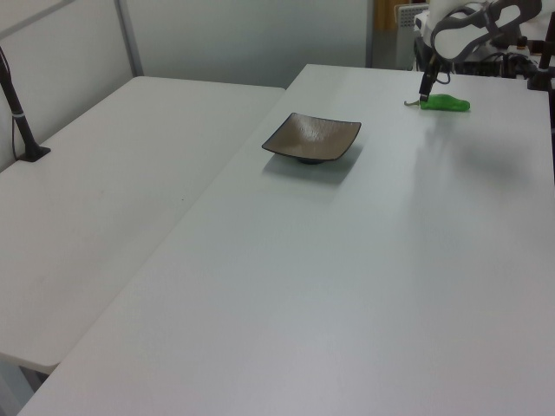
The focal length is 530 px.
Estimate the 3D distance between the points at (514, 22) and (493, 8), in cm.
5.0
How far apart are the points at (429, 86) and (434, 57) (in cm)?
7.4
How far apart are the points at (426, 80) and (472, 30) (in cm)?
26.4
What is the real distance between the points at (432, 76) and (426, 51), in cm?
6.5
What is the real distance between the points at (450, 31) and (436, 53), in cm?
19.4
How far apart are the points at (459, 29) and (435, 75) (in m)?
0.269
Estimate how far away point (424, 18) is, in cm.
132.7
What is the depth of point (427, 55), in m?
1.353
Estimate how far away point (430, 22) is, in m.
1.276
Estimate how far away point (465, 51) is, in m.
1.152
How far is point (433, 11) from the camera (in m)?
1.245
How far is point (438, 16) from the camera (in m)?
1.240
